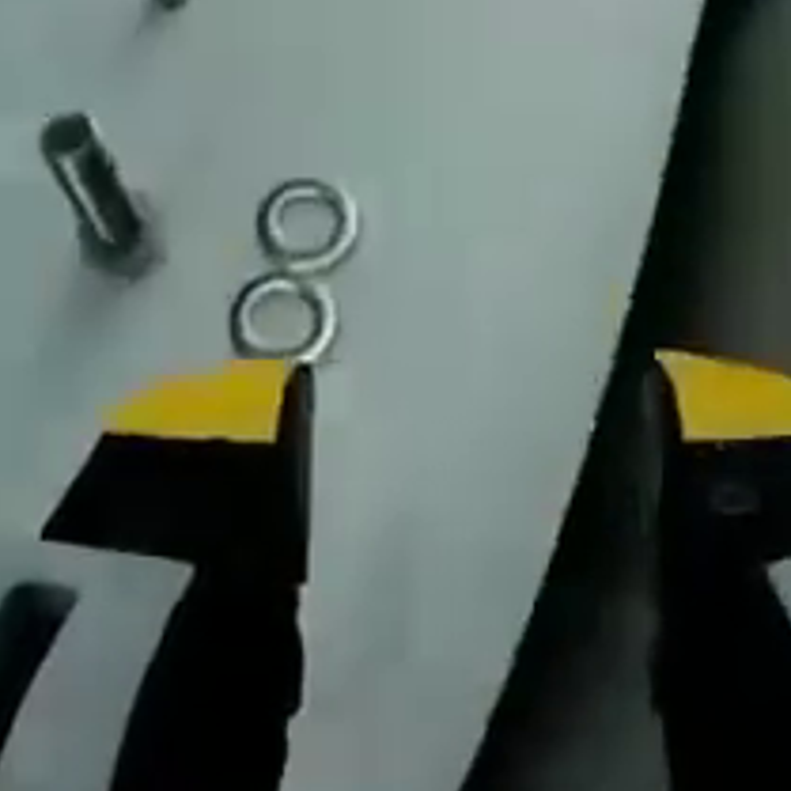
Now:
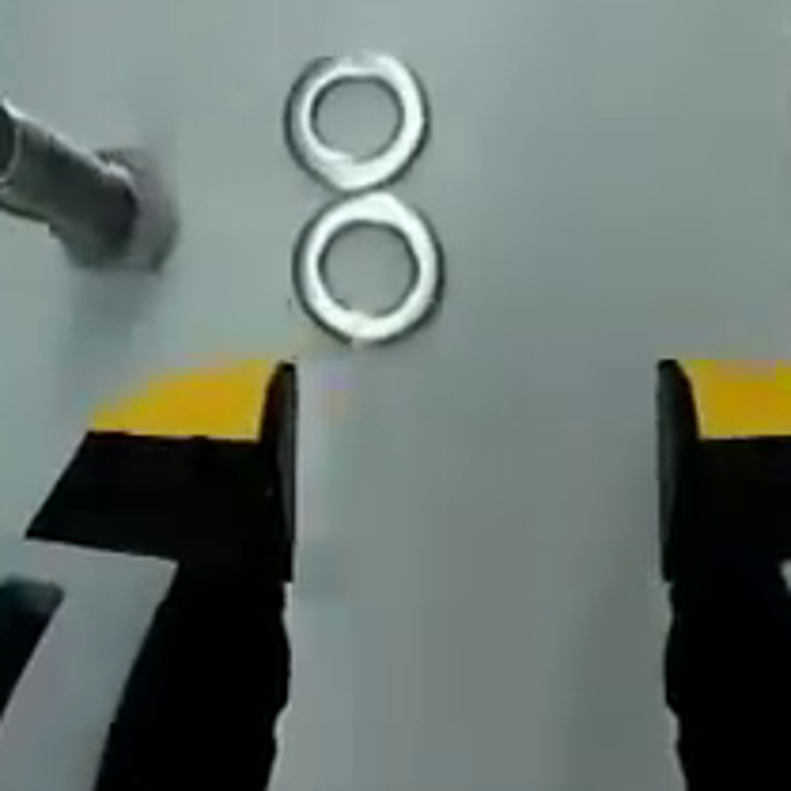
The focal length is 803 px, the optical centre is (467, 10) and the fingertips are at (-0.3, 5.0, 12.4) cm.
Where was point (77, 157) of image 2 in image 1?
[118, 179]
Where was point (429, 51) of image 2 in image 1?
[375, 187]
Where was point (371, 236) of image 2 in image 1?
[292, 302]
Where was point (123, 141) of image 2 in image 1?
[146, 188]
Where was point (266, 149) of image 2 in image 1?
[240, 227]
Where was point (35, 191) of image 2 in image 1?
[86, 182]
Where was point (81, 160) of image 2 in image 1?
[120, 183]
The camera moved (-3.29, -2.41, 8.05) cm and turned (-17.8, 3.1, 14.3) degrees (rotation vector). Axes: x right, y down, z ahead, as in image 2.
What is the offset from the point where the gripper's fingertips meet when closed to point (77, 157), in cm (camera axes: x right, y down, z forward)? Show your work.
Same point in image 1: (118, 179)
Lens distortion: too large to triangulate
Estimated depth ~ 15.4 cm
Right of the camera ~ -8.3 cm
Down from the camera ~ 3.1 cm
From the fingertips = (right, down, depth) - fingertips = (-8.3, 3.1, 15.4) - (-0.3, 5.0, 12.4) = (-8.0, -1.9, 3.0) cm
Between the fingers? no
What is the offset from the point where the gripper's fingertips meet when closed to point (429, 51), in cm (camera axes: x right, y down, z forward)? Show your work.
Same point in image 1: (375, 187)
Lens distortion: too large to triangulate
Estimated depth ~ 20.9 cm
Right of the camera = (x - centre x) * depth / focal length = (429 - 467) * 20.9 / 803 = -1.0 cm
Down from the camera = (y - centre y) * depth / focal length = (51 - 10) * 20.9 / 803 = 1.1 cm
From the fingertips = (right, down, depth) - fingertips = (-1.0, 1.1, 20.9) - (-0.3, 5.0, 12.4) = (-0.7, -3.9, 8.5) cm
Between the fingers? no
